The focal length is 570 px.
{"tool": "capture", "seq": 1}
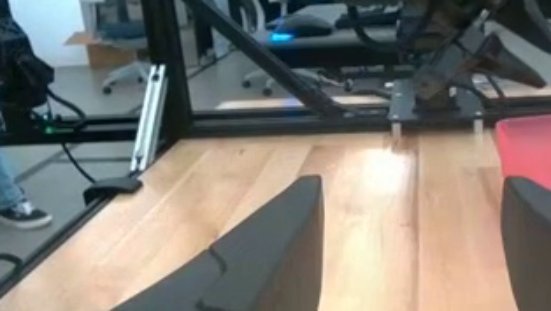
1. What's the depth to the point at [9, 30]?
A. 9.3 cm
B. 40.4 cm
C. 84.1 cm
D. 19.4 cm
C
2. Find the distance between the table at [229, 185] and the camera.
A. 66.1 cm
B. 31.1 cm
A
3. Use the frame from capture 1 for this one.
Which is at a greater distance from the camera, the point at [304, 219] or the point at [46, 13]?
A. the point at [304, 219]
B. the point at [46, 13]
B
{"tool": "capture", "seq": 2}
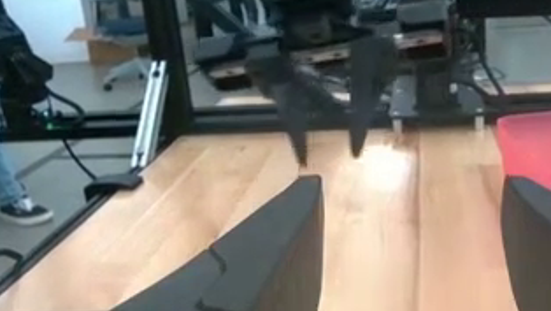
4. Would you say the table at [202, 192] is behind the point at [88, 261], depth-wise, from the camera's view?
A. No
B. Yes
B
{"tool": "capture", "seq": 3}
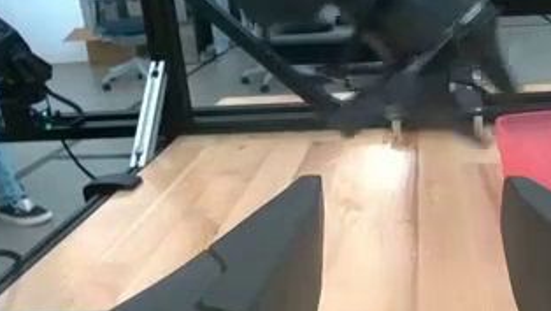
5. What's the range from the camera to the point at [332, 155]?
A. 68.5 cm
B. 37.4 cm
A
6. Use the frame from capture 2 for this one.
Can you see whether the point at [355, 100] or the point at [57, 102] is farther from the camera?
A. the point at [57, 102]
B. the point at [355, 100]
A
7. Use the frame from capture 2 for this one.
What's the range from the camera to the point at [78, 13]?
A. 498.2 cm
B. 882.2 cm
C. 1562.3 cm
A
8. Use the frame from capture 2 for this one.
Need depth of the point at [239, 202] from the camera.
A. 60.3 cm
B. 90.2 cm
A
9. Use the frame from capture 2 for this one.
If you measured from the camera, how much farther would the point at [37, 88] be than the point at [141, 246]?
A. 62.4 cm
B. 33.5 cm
B
